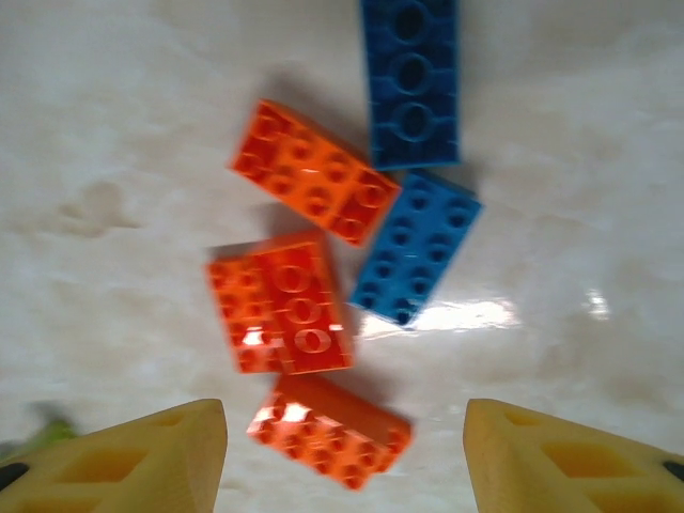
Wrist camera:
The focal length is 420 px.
- In gripper-forward terms, how far away is the blue lego located at column 433, row 214 from the tips (centimeters)?
- 8.6 cm
- Looking down the gripper's axis, how far ahead of the tips is the orange lego located at column 314, row 421 (centimeters)?
- 7.7 cm
- How far is the blue lego located at column 433, row 214 laterally from where the fingertips are (centimeters)?
- 3.5 cm to the right
- From the wrist camera's point of view, how high or low is the orange lego located at column 314, row 421 relative to the gripper's aim (centimeters)?
- 8.3 cm down
- How far do you have to raise or lower the gripper, in its own frame, to point straight at the blue lego located at column 433, row 214 (centimeters)?
- 1.8 cm up
